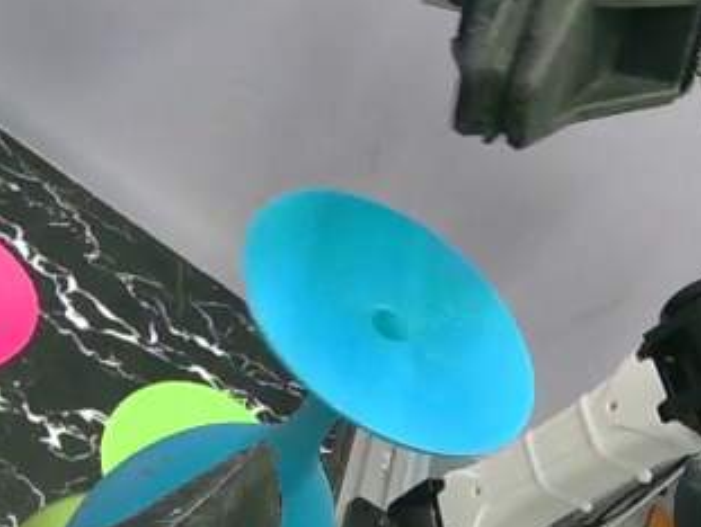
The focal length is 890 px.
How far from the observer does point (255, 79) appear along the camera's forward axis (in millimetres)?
787

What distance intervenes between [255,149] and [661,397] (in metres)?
0.452

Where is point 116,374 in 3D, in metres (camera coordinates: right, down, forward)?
(-0.180, 0.089, 0.716)

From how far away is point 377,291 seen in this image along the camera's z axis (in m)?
0.192

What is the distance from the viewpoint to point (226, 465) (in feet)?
0.437

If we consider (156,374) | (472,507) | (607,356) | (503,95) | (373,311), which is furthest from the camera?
(607,356)

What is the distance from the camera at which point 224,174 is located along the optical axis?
2.762 ft

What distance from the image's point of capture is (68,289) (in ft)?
2.441

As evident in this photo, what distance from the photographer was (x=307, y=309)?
170mm

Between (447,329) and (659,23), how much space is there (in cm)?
8.5

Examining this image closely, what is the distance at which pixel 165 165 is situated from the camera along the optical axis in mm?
848

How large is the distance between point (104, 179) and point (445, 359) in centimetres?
70.3

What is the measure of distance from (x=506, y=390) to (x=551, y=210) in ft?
2.040

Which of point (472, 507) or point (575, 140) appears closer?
point (472, 507)

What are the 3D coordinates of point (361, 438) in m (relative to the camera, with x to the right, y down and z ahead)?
(0.012, 0.168, 0.845)

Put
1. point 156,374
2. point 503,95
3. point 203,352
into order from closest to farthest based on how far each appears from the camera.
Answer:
point 503,95 < point 156,374 < point 203,352

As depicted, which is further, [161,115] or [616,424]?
[161,115]

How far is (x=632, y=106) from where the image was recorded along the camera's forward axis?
197 mm

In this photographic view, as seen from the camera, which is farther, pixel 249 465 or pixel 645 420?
pixel 645 420

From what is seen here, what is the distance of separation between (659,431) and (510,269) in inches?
13.90

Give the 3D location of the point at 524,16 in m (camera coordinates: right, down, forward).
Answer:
(0.031, -0.044, 0.161)

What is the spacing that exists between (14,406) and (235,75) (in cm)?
32.6

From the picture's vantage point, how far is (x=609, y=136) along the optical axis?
751 millimetres
